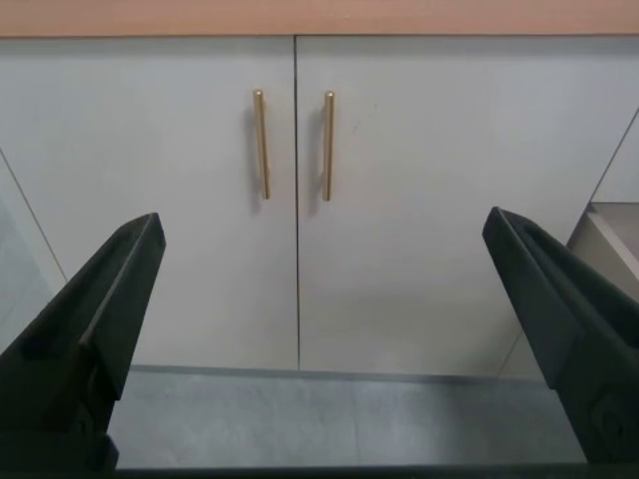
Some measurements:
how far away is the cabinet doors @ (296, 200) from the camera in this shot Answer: 24 in, roughly.
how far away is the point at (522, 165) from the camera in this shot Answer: 23 in, roughly.
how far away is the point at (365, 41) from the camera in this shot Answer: 19 in, roughly.
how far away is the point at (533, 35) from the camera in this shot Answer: 18 in, roughly.
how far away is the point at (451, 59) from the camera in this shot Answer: 19 in, roughly.
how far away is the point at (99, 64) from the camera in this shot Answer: 19 in, roughly.
